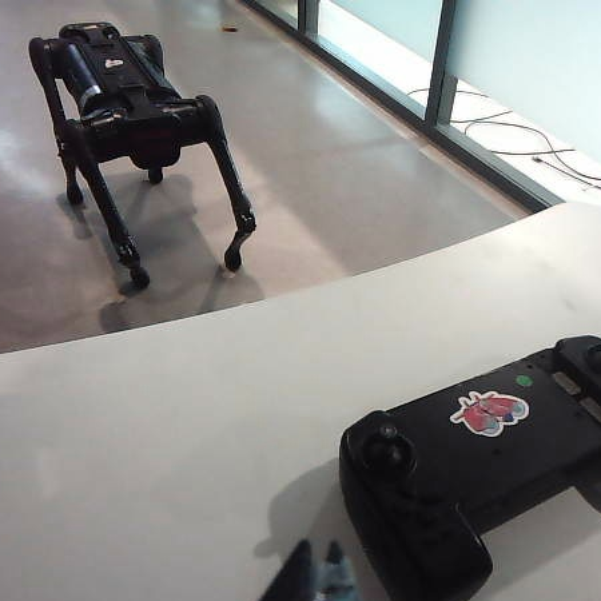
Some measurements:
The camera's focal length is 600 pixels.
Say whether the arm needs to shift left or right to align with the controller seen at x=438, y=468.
right
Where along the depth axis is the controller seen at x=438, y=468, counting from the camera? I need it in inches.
13.2 in
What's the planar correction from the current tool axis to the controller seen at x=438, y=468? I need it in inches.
right by 1.7 in, then down by 6.1 in
